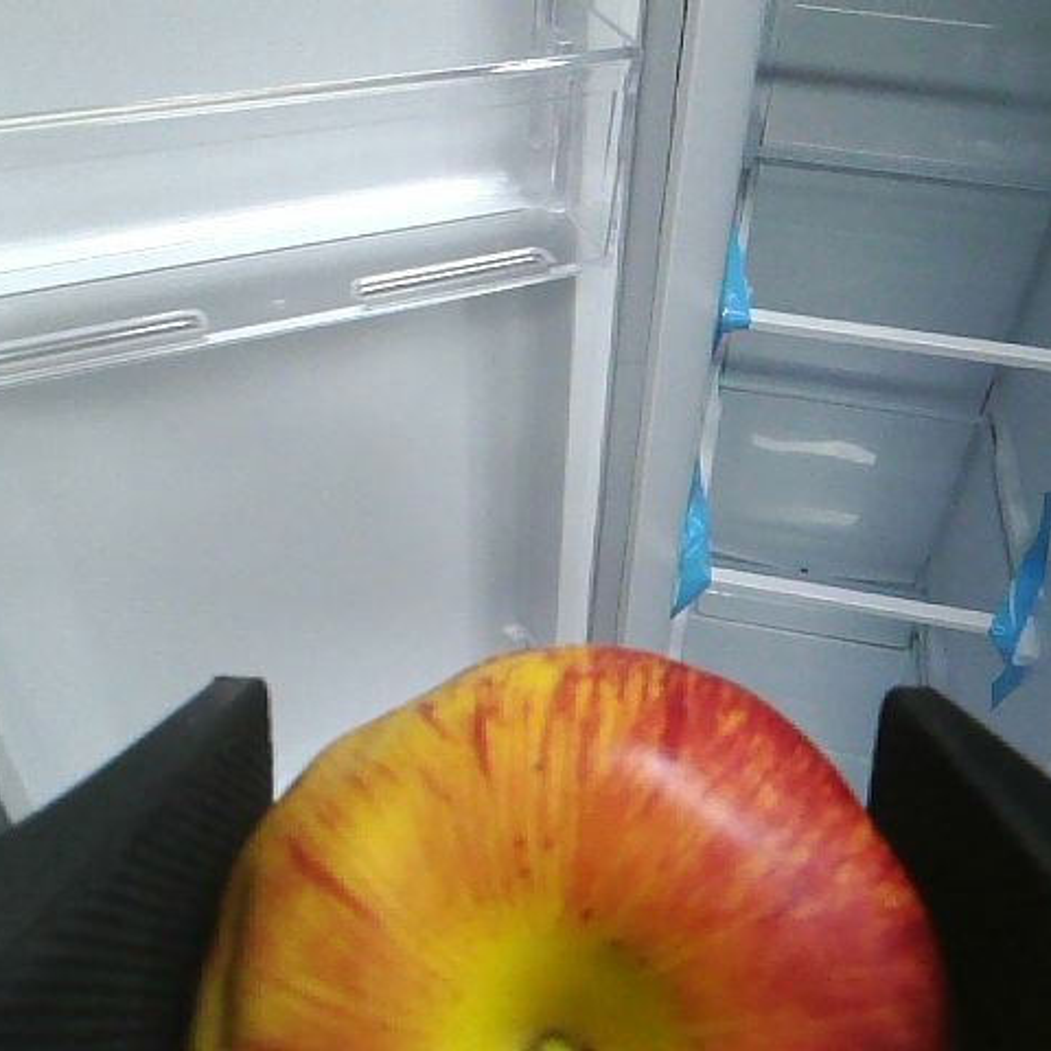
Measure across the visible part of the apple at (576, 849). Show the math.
Real size ~ 5.7 cm
Opposite edges: (246, 849), (887, 849)
Apparent size = 887 - 246 = 641 px
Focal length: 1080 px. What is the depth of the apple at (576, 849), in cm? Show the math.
Depth = focal length * real size / apparent size = 1080 * 5.7 / 641 = 9.6 cm
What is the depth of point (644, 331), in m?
0.584
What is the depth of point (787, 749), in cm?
10.0
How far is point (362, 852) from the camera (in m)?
0.091
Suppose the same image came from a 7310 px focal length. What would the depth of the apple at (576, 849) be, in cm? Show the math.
Depth = focal length * real size / apparent size = 7310 * 5.7 / 641 = 65.0 cm
